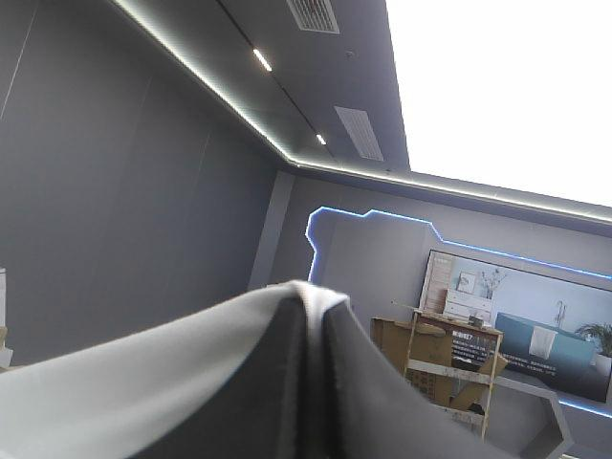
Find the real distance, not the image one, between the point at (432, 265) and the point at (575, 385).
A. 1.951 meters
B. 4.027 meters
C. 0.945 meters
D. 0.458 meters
A
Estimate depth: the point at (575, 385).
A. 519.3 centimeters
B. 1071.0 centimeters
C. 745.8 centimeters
A
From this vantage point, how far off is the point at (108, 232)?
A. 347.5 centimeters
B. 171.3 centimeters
A
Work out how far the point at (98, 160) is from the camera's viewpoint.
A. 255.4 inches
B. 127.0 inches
B
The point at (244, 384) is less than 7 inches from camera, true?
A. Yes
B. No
A
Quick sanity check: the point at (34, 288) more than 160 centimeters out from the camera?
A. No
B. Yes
B
